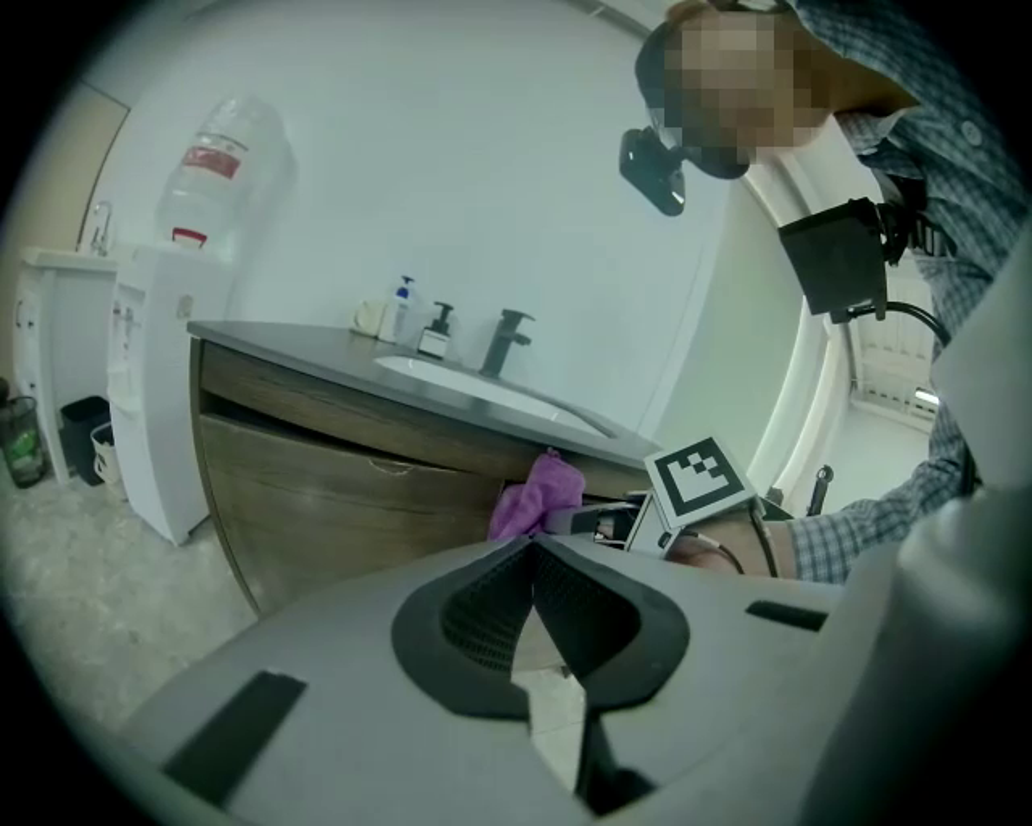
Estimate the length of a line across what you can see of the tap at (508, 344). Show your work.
Physical size: about 18.6 cm
Edge pixels: (496, 378), (521, 312)
Apparent size = sqrt((521 - 496)^2 + (378 - 312)^2) = 71 px
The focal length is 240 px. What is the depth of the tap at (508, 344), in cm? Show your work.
Depth = focal length * physical size / apparent size = 240 * 18.6 / 71 = 62.9 cm
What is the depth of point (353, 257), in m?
0.513
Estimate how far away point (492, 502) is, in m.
0.279
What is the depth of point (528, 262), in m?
0.636
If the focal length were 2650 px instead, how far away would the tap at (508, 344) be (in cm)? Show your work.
Depth = focal length * physical size / apparent size = 2650 * 18.6 / 71 = 694.2 cm
